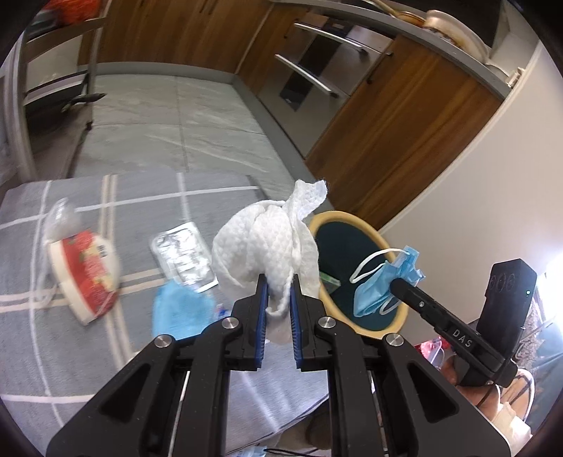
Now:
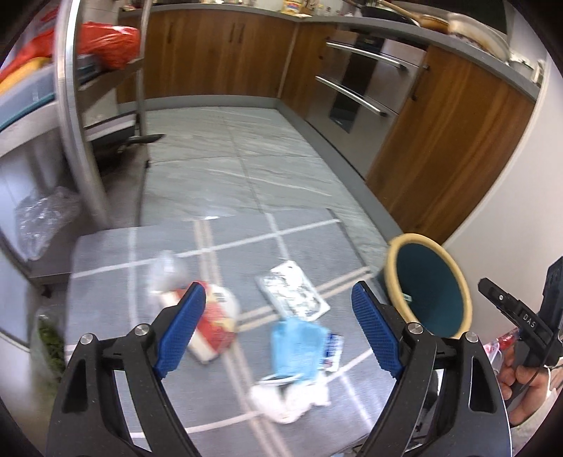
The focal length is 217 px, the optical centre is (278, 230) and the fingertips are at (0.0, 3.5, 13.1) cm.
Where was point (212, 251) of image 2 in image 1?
[112, 206]
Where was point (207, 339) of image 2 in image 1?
[85, 296]
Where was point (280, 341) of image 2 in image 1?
[159, 308]
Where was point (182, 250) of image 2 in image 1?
[86, 203]
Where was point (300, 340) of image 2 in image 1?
[179, 309]
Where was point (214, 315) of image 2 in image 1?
[95, 271]
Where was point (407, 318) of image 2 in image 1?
[326, 307]
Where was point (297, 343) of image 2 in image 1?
[175, 312]
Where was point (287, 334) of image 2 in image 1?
[164, 300]
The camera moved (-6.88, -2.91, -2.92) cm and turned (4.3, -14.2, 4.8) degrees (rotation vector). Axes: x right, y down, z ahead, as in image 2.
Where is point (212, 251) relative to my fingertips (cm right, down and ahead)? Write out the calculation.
In image 1: (112, 206)
Lens distortion: too large to triangulate
Estimated depth ≈ 32.2 cm
Right of the camera ≈ -10.3 cm
Down from the camera ≈ 3.2 cm
From the fingertips = (right, down, depth) - fingertips = (-10.3, 3.2, 32.2) - (0.0, 3.5, 13.1) = (-10.3, -0.3, 19.1) cm
Would closing now pinch that exact spot? no
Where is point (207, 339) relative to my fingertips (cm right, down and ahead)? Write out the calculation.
In image 1: (85, 296)
Lens distortion: too large to triangulate
Estimated depth ≈ 21.5 cm
Right of the camera ≈ -8.1 cm
Down from the camera ≈ 12.4 cm
From the fingertips = (right, down, depth) - fingertips = (-8.1, 12.4, 21.5) - (0.0, 3.5, 13.1) = (-8.1, 8.9, 8.4) cm
Would closing now pinch that exact spot? no
